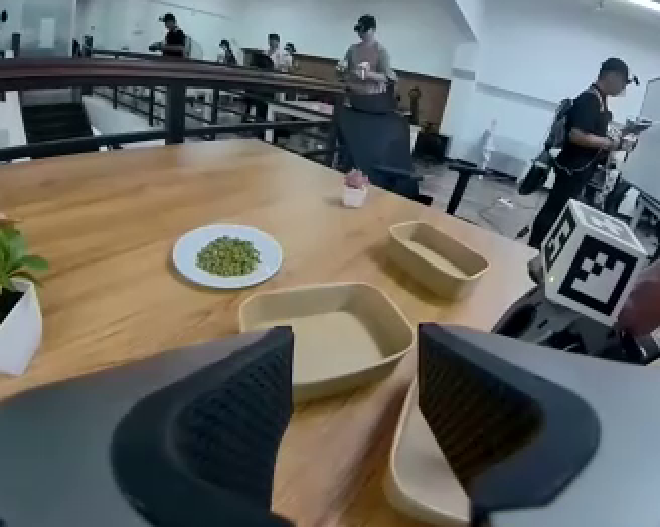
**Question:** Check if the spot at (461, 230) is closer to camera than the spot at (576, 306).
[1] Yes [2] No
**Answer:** 2

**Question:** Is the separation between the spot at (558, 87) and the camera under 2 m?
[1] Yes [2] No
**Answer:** 2

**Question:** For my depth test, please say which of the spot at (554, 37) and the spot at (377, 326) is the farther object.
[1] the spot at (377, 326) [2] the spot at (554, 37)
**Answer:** 2

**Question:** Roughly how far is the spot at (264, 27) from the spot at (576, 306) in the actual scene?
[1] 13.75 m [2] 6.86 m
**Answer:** 2

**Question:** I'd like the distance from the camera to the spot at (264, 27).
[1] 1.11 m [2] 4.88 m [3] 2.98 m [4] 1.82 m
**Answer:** 2

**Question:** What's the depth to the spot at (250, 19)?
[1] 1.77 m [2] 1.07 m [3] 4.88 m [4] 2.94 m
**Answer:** 3

